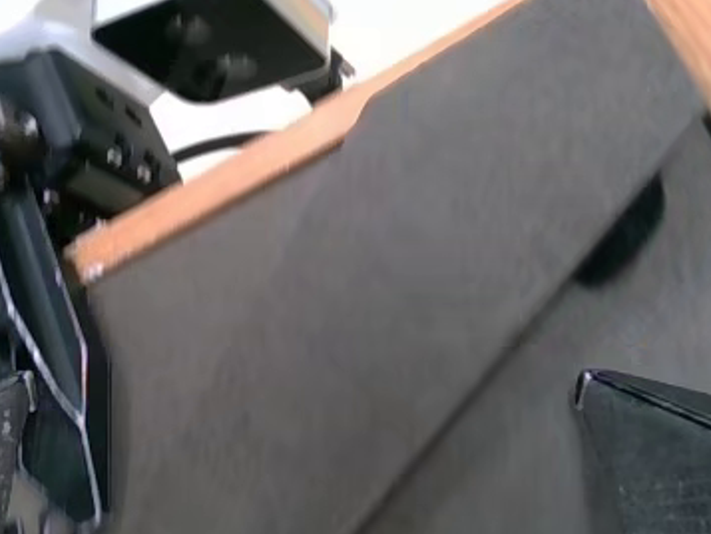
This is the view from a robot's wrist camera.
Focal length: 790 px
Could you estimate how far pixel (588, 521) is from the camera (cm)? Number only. 11.0
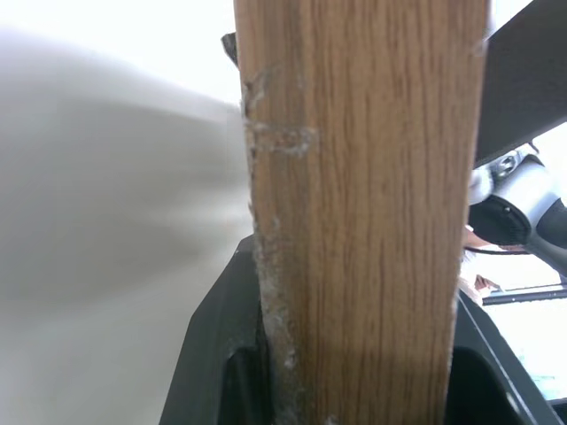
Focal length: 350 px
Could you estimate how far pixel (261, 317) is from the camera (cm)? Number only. 6.5
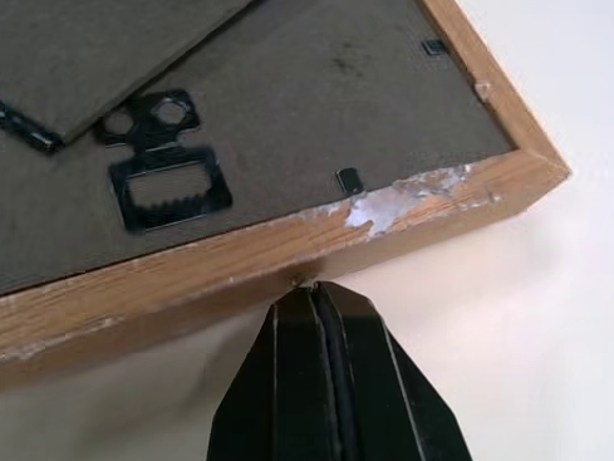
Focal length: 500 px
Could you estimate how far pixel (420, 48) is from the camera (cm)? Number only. 12.9
